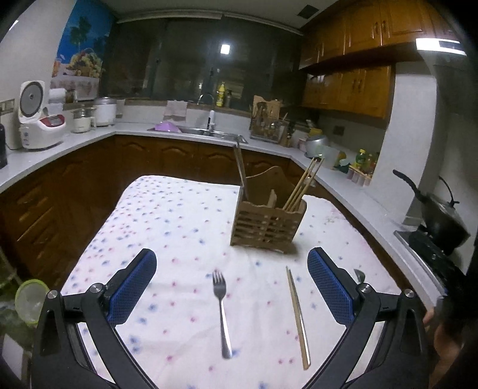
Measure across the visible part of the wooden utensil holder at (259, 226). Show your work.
True span ≈ 19.2 cm
Opposite edges: (263, 248), (278, 167)
Span in pixels = √((278 − 263)² + (248 − 167)²) = 82 px
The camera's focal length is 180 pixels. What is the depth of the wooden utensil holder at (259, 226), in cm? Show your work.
Depth = focal length × true span ÷ span in pixels = 180 × 19.2 ÷ 82 = 42.1 cm
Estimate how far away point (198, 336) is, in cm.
21.3
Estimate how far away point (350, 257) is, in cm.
43.1
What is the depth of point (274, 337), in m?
0.226
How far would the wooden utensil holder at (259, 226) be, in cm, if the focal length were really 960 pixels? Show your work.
Depth = focal length × true span ÷ span in pixels = 960 × 19.2 ÷ 82 = 224.8 cm
